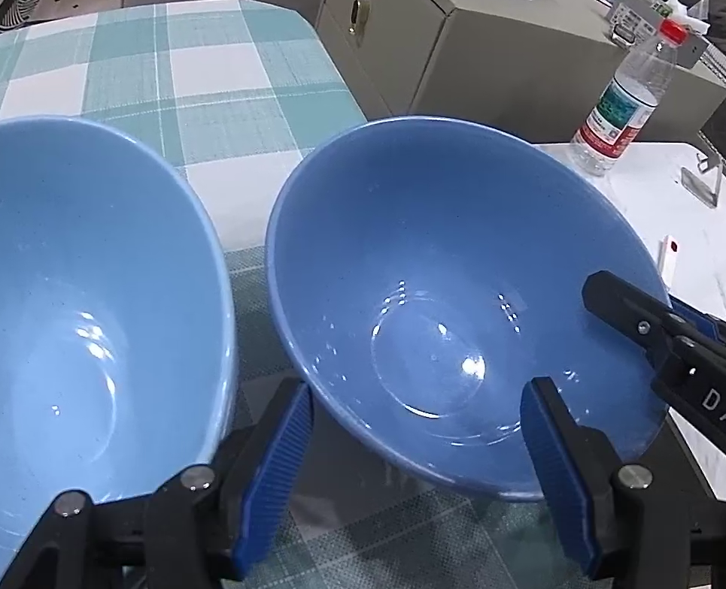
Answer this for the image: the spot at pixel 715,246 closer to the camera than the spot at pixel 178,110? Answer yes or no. no
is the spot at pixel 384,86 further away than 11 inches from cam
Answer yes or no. yes
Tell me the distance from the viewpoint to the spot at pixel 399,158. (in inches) 7.8
